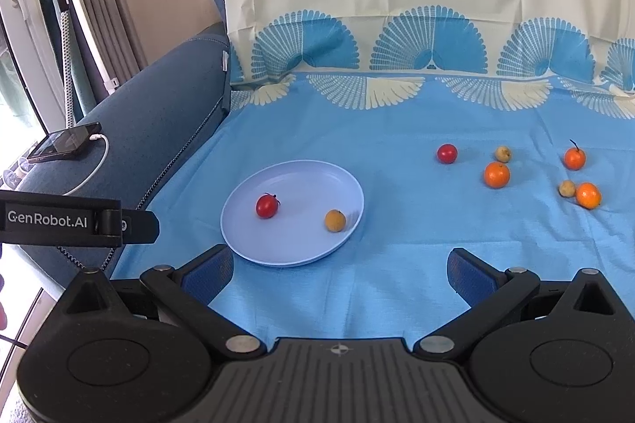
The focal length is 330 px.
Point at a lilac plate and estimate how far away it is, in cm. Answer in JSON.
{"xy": [308, 189], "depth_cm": 48.0}
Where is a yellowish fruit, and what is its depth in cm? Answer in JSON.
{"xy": [335, 221], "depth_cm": 40.9}
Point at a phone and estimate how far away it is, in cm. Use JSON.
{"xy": [61, 145], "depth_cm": 36.6}
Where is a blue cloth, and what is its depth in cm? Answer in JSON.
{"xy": [384, 284], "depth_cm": 35.0}
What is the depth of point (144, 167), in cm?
46.9
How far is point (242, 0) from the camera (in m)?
0.677
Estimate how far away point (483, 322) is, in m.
0.064
